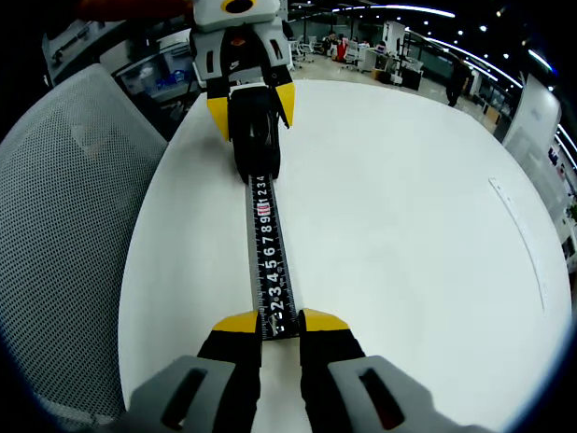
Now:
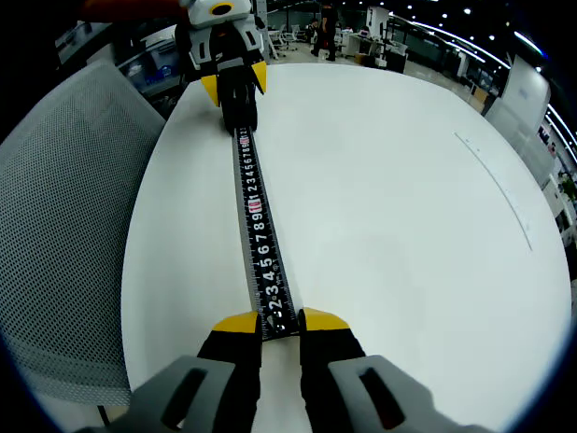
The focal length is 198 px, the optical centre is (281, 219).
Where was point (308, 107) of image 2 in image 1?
[340, 144]
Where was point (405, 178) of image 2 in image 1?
[448, 254]
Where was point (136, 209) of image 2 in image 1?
[127, 271]
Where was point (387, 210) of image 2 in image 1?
[428, 303]
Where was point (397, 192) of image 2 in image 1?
[440, 276]
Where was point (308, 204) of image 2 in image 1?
[344, 303]
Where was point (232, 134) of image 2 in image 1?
[246, 179]
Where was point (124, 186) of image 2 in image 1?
[114, 230]
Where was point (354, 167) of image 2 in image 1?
[398, 243]
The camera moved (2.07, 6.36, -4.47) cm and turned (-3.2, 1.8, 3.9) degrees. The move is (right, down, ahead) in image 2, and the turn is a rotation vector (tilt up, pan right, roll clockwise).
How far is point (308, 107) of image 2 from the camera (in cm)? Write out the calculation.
In image 1: (340, 144)
Lens distortion: too large to triangulate
Depth ≈ 28.5 cm
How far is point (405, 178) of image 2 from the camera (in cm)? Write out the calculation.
In image 1: (448, 254)
Lens distortion: too large to triangulate
Depth ≈ 19.4 cm
